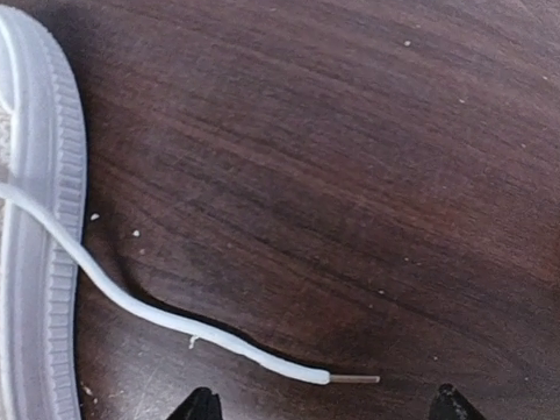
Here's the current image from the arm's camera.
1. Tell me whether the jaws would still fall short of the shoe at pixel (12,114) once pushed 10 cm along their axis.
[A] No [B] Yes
A
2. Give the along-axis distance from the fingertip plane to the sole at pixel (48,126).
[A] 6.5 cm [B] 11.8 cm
A
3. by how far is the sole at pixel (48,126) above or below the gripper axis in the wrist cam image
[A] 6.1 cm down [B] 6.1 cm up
B
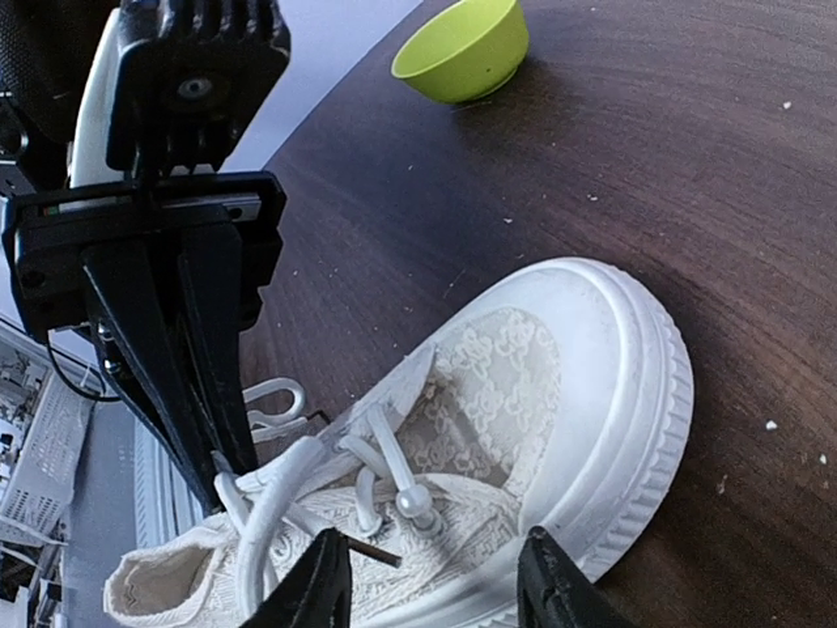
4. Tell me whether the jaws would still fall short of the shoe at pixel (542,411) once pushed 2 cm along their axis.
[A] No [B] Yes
B
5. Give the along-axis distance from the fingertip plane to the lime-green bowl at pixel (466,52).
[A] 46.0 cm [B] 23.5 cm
B
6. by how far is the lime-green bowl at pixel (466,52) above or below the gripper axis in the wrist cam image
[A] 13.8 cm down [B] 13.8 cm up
B
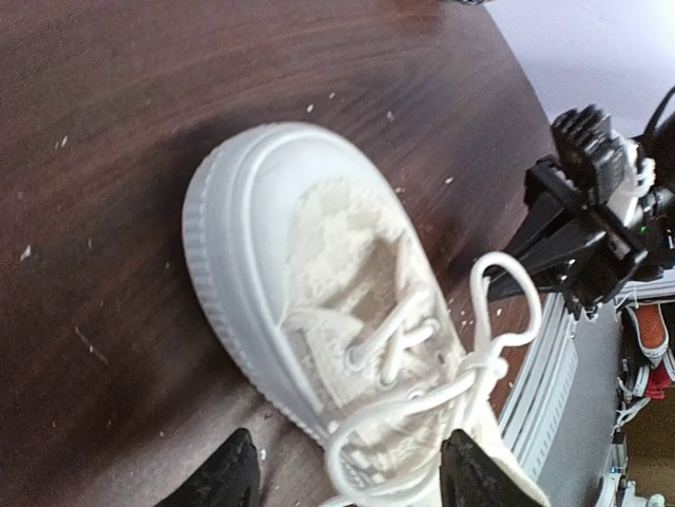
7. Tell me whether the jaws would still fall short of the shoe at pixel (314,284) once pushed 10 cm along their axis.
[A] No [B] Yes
A
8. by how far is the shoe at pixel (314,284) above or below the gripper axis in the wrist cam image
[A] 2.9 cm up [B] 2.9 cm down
A
